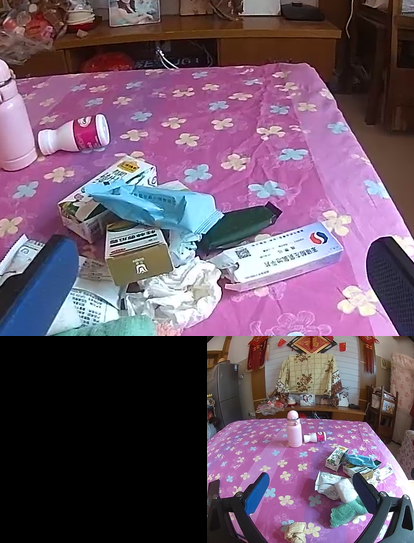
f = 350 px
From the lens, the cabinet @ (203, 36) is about 141 centimeters away.
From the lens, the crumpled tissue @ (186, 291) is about 29 centimeters away.
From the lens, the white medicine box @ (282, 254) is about 31 centimeters away.
